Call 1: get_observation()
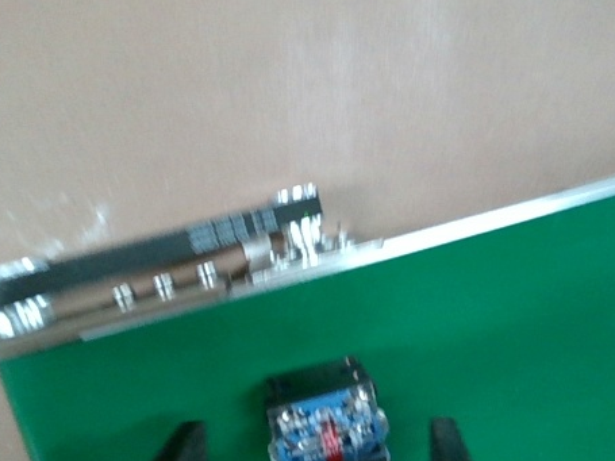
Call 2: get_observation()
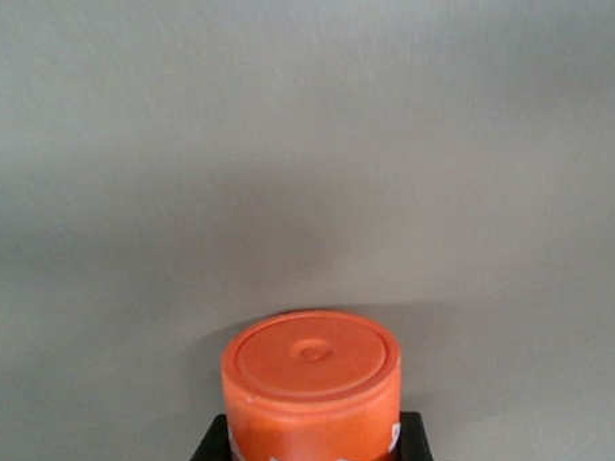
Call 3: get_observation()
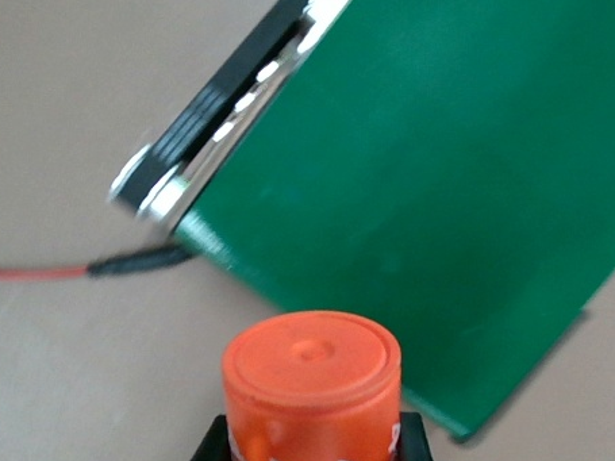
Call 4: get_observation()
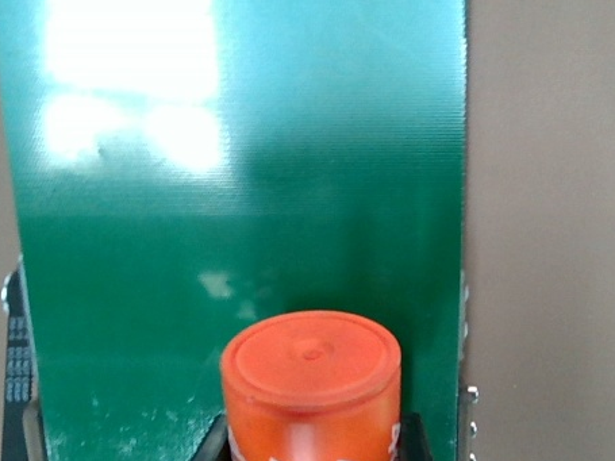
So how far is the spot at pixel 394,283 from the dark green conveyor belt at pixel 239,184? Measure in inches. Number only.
2.4
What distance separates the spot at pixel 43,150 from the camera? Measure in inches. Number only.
7.0
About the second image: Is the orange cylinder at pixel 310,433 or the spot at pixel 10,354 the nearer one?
orange cylinder at pixel 310,433
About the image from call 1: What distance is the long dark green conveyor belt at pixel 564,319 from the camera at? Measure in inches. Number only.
7.4
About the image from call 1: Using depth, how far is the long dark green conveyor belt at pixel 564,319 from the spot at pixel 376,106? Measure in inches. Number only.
5.0
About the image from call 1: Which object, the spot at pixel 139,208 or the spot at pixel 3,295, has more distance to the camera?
spot at pixel 139,208
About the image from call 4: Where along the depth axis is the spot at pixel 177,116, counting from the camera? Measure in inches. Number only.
6.8
